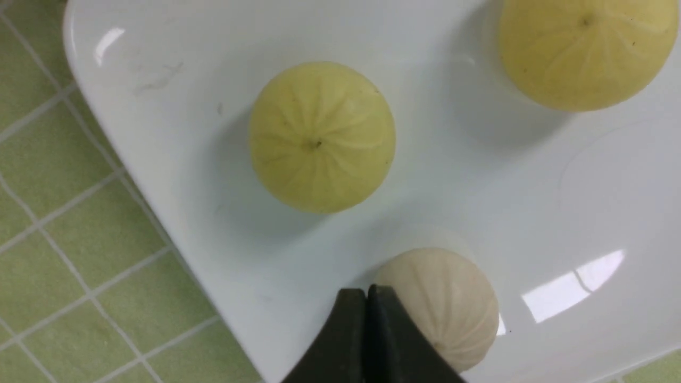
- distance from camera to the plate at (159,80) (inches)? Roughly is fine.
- 8 in.
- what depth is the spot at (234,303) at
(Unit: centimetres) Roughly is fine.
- 21 cm.
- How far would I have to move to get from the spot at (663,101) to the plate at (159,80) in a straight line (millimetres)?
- 198 mm.
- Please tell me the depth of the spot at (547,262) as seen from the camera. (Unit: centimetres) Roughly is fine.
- 20 cm.
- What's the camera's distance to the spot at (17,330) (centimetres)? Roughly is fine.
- 24 cm.
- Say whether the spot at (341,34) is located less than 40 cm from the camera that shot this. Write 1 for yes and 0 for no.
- 1
